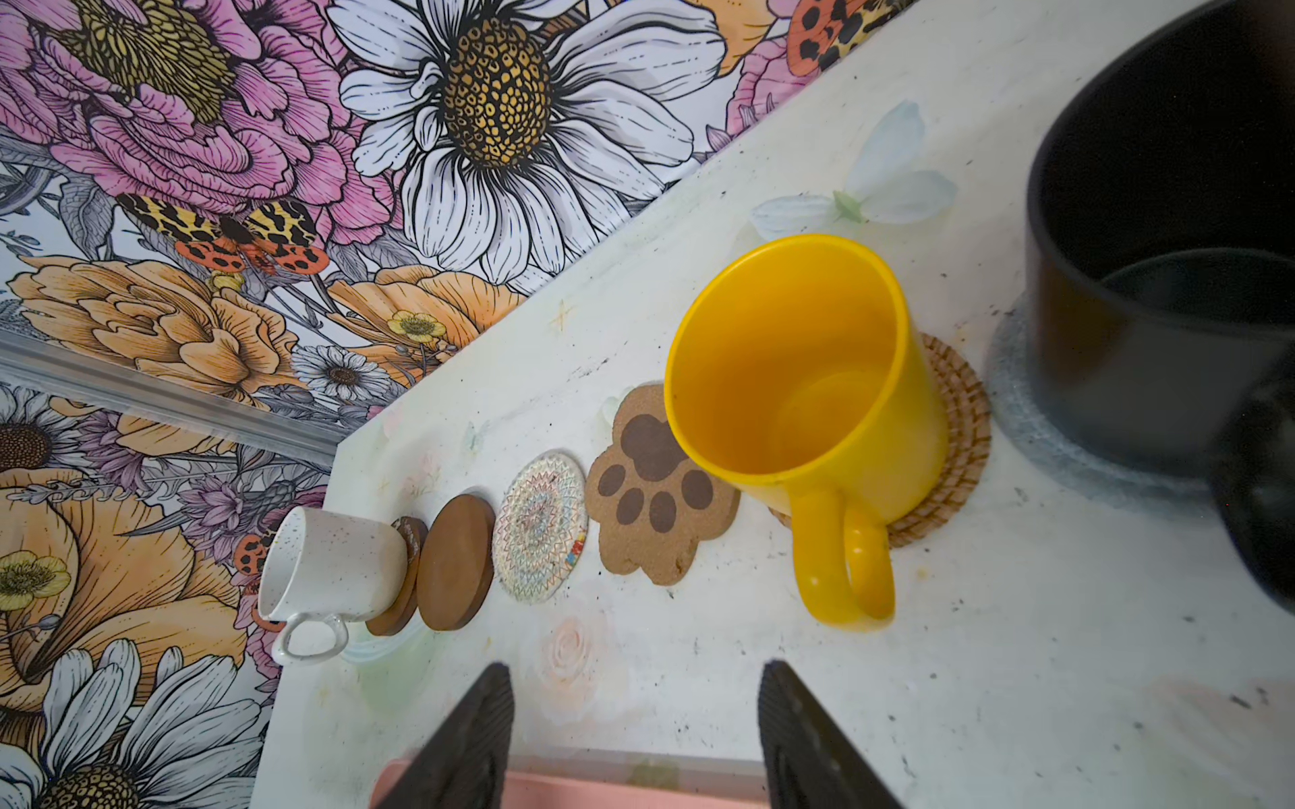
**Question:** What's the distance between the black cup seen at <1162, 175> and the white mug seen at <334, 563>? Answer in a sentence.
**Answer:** distance from the black cup seen at <1162, 175> to the white mug seen at <334, 563> is roughly 20.2 inches

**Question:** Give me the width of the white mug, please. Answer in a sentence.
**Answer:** The physical width of the white mug comes out to 4.7 inches.

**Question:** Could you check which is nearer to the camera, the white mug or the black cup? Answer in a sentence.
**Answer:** Between the white mug and the black cup, the one closer to the camera is the black cup.

